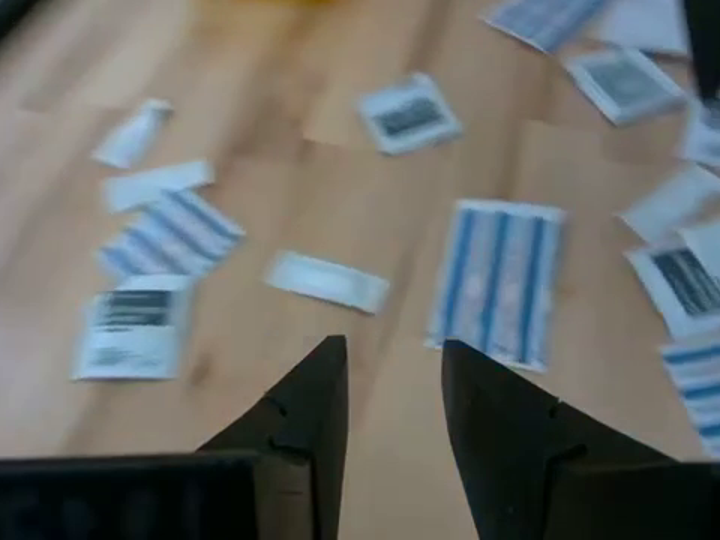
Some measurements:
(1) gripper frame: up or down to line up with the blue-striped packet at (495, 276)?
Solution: down
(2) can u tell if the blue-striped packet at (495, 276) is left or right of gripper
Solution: right
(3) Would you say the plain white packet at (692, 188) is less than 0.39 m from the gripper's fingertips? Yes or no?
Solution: yes
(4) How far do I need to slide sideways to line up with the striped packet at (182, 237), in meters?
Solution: left: 0.109
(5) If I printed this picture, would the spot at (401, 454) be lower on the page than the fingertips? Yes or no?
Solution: yes
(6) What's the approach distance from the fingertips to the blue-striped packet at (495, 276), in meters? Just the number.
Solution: 0.133
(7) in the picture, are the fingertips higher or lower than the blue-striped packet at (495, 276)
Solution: lower
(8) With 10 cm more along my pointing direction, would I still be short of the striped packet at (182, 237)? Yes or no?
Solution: yes
